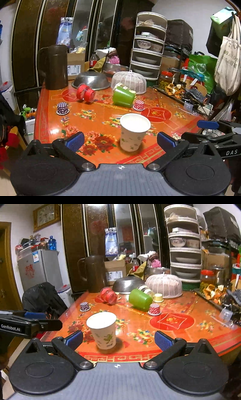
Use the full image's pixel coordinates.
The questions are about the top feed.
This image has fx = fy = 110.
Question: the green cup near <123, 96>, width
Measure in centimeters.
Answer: 9 centimeters

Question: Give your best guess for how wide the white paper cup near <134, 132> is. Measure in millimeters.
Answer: 58 millimeters

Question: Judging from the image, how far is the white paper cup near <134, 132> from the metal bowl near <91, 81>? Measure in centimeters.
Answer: 47 centimeters

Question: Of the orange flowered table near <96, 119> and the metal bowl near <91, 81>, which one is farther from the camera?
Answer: The metal bowl

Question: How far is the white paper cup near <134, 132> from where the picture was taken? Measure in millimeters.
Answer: 226 millimeters

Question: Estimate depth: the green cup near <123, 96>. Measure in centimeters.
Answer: 47 centimeters

